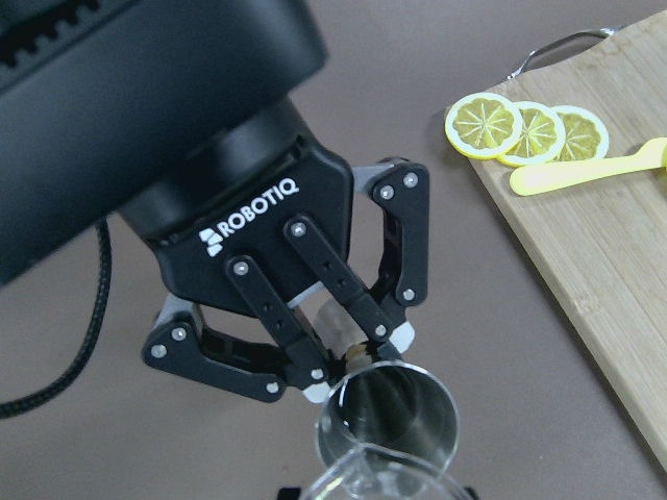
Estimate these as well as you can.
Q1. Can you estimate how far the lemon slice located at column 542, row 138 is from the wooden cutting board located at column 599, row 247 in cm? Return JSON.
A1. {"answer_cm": 9.2}

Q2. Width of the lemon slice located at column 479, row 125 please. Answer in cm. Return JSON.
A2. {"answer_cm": 5.6}

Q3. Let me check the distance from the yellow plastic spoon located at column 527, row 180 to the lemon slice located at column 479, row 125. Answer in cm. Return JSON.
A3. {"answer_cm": 5.8}

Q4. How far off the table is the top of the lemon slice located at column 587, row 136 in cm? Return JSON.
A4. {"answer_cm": 2.3}

